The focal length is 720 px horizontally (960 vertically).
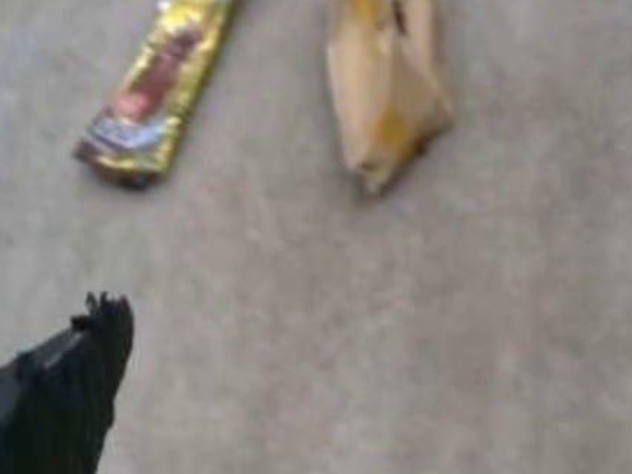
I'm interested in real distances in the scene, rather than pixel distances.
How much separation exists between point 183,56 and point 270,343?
23.5cm

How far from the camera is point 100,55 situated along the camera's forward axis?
0.660m

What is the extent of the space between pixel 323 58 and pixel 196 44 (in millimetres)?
107

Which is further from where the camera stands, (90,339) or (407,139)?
(407,139)

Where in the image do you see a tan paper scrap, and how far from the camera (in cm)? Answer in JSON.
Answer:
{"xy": [382, 49], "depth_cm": 49.1}

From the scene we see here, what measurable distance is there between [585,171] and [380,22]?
16.0cm

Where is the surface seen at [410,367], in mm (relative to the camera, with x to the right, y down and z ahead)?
(58, 60, 434)

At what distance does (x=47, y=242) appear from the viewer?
1.809ft

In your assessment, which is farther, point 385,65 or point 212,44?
point 212,44

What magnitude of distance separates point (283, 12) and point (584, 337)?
0.347 meters

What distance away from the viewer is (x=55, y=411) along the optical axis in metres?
0.094

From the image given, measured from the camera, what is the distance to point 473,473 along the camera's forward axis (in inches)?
15.37

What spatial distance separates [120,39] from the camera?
66.5 cm

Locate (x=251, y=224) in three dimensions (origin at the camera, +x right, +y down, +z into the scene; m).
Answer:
(-0.045, -0.006, 0.520)

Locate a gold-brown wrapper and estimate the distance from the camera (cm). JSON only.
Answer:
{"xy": [170, 64], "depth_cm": 61.5}

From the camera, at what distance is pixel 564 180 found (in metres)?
0.485

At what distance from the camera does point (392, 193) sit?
0.509m

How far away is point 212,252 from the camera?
0.514 meters

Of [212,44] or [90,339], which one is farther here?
[212,44]
